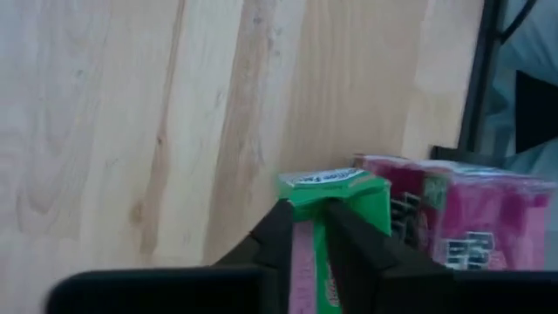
> How far does the camera sit from pixel column 394, row 84?
21.0 cm.
> At what distance from the camera does pixel column 271, row 198 appear?
21.4 cm.
> Report the depth value at pixel column 273, row 50.
20.3 cm.
> Camera-to-pixel column 30, row 67 range?
19.7 cm.
